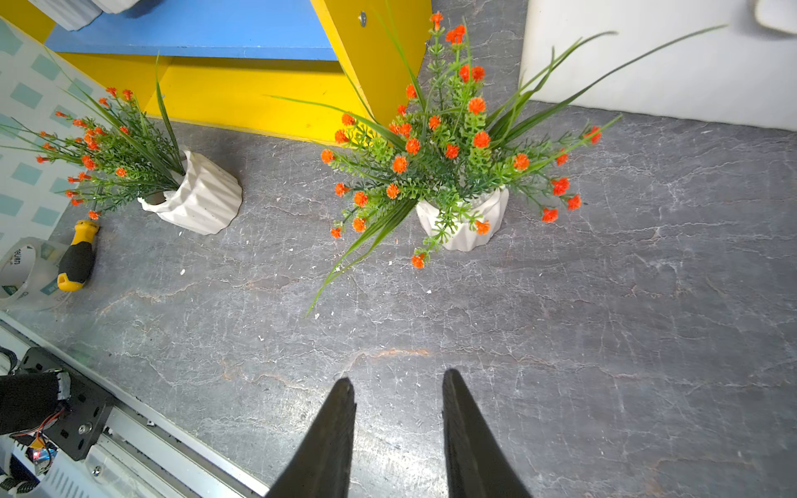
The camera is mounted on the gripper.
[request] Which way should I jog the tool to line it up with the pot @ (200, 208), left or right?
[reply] left
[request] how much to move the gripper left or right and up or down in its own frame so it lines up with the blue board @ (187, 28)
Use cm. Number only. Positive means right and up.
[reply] -22.9, 14.7
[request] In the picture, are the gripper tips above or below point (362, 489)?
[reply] above
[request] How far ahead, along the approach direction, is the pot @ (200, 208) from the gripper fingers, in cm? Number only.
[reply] 26.6
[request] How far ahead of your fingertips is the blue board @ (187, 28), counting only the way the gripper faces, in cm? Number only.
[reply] 30.8
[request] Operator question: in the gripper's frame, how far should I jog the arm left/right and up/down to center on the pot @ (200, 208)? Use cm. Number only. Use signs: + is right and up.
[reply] -24.3, -3.4
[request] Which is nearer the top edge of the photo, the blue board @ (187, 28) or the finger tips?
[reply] the blue board @ (187, 28)
